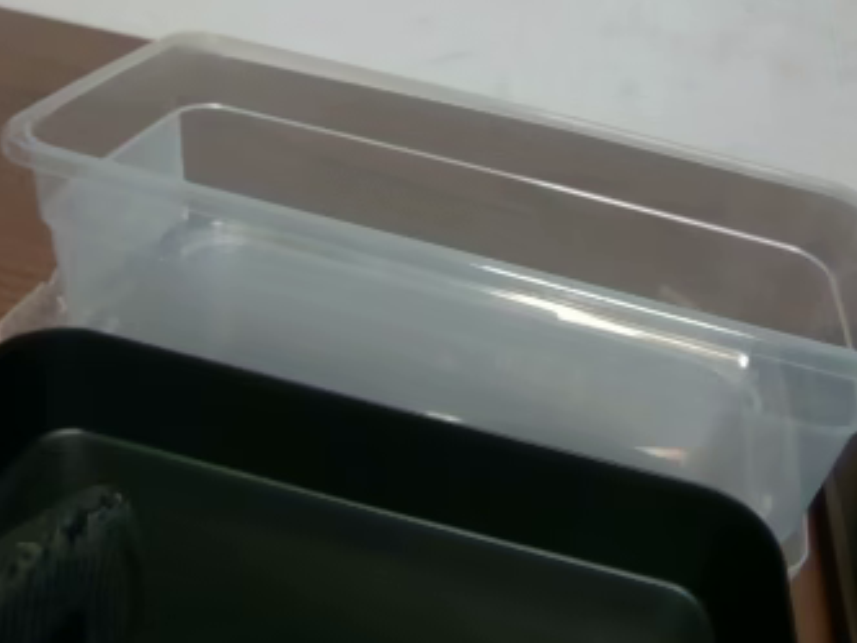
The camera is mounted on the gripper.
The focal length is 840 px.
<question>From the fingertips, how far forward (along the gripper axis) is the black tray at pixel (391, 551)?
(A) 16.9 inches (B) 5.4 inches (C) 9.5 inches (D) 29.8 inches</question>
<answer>B</answer>
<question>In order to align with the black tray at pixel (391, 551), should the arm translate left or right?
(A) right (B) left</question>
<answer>B</answer>
